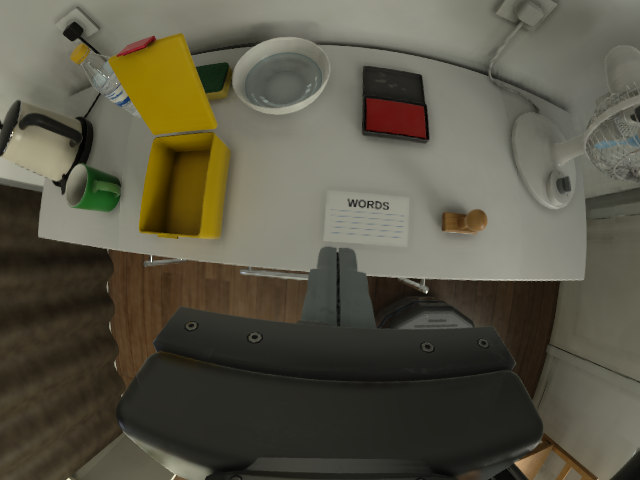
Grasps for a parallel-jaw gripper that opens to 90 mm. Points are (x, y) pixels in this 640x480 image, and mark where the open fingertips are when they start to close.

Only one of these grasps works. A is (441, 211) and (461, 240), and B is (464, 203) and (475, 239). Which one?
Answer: B

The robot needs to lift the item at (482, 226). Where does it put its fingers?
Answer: [[466, 204], [472, 239]]

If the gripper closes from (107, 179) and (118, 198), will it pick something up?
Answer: No

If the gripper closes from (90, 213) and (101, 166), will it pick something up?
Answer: Yes

